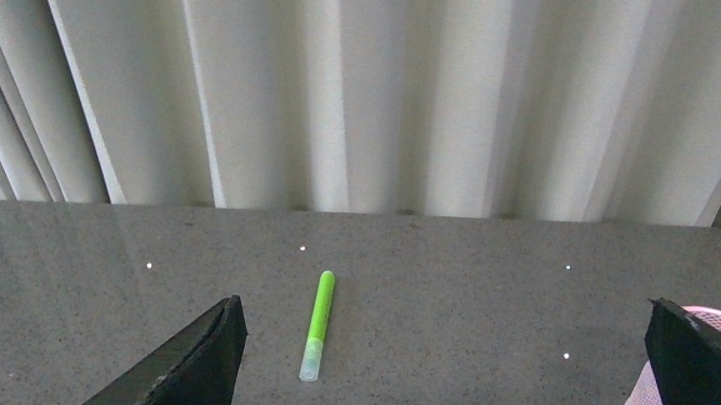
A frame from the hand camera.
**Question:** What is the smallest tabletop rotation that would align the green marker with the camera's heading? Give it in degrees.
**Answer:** 4

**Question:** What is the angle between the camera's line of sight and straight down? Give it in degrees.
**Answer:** 59

